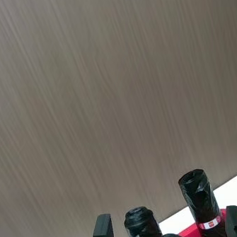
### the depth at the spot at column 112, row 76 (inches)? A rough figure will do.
about 21 in

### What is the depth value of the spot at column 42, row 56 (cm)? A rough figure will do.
about 50 cm

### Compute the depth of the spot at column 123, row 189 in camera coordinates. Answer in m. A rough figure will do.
about 0.56 m

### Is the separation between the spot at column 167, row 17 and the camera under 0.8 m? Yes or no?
yes

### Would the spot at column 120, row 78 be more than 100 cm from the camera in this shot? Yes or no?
no

